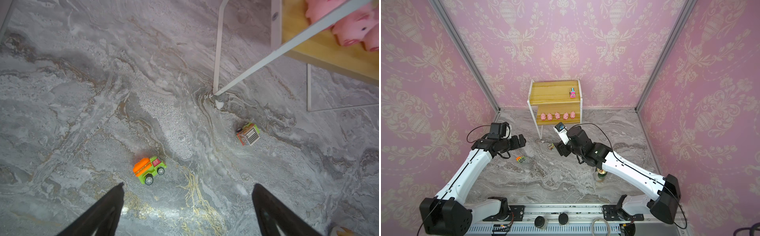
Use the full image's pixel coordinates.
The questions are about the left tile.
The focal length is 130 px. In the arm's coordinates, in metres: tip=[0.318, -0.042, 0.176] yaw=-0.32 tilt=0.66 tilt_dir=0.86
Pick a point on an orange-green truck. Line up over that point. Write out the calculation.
Orange-green truck: at (149, 169)
Going straight down, the gripper lands at: (164, 156)
Offset right in the image ~ -0.025 m
Offset up in the image ~ -0.016 m
Image right, in the arm's axes = (cos(yaw), sin(yaw)) = (cos(-0.32), sin(-0.32)) = (0.949, -0.315)
Image up, in the arm's axes = (-sin(yaw), cos(yaw)) = (0.315, 0.949)
Move = offset right * image right + offset up * image up = -0.025 * (0.949, -0.315) + (-0.016) * (0.315, 0.949) = (-0.029, -0.007) m
Goal = tip + move = (0.318, -0.042) + (-0.029, -0.007) = (0.289, -0.049) m
Length of the move = sqrt((-0.029)**2 + (-0.007)**2) = 0.030 m
Lined up already (within 0.02 m)? 0.030 >= 0.02, so no
